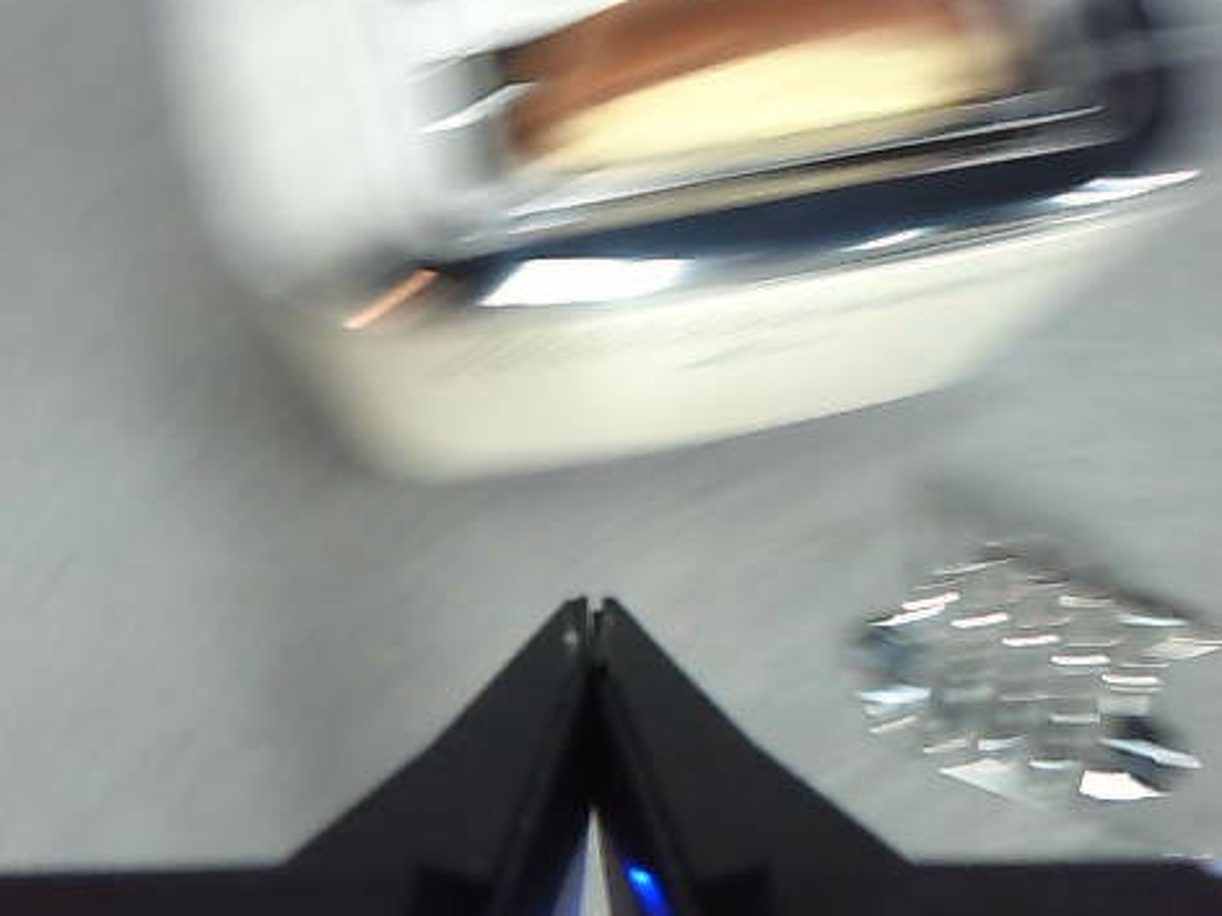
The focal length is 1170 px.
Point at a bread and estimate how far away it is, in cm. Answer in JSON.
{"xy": [805, 58], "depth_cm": 26.9}
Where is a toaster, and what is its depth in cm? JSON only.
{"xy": [486, 312], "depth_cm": 26.2}
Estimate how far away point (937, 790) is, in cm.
41.0
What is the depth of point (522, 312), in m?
0.264
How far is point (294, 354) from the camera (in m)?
0.443
